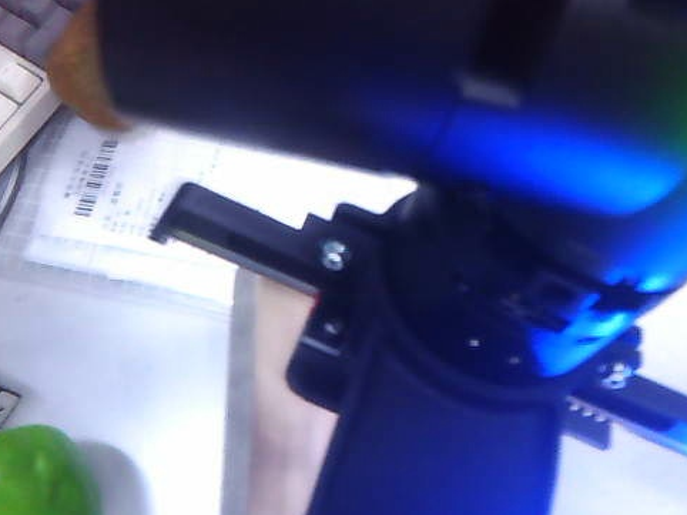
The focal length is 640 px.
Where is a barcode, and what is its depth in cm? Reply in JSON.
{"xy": [100, 167], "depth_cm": 36.3}
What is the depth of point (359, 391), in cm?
14.6
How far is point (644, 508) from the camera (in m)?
0.279
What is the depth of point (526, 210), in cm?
11.6
